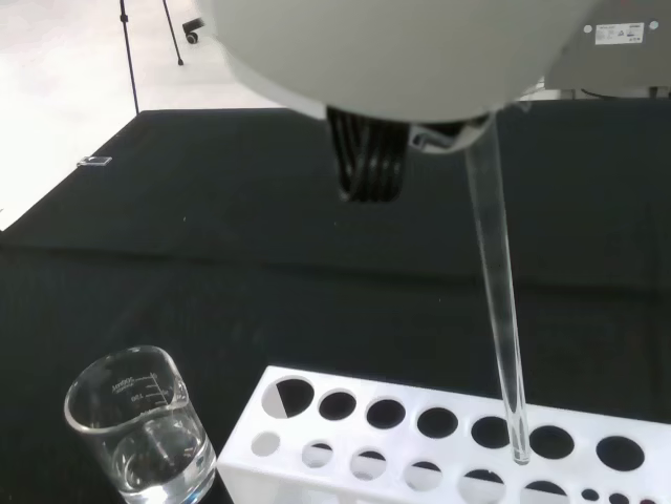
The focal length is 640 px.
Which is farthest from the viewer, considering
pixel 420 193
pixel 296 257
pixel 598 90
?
pixel 598 90

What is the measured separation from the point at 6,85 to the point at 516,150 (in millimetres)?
3420

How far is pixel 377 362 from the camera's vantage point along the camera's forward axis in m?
0.502

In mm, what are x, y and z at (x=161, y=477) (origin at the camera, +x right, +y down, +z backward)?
(-111, 142, -407)

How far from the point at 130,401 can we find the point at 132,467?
0.172 feet

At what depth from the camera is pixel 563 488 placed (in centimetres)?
30.5

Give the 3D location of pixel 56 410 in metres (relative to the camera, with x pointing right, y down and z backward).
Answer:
(-0.228, 0.127, -0.523)

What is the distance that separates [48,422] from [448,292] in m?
0.342

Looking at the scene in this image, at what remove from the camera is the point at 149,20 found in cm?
401.6

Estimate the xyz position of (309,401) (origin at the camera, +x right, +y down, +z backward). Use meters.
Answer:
(-0.018, 0.092, -0.395)

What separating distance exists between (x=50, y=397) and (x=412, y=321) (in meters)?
0.306

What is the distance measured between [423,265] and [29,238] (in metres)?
0.461

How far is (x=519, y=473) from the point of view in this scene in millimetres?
313

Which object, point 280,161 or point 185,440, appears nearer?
point 185,440

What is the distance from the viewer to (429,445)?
330 mm

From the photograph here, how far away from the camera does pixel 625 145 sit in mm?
683

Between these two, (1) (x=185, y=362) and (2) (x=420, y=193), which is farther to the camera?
(2) (x=420, y=193)

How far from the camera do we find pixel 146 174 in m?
0.823

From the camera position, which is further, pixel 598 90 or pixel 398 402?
pixel 598 90

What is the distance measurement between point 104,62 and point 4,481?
10.962ft

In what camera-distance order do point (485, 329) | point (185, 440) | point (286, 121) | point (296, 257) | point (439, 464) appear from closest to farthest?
point (439, 464)
point (185, 440)
point (485, 329)
point (296, 257)
point (286, 121)

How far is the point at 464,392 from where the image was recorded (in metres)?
0.466

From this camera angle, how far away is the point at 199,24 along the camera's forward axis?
11.924 ft
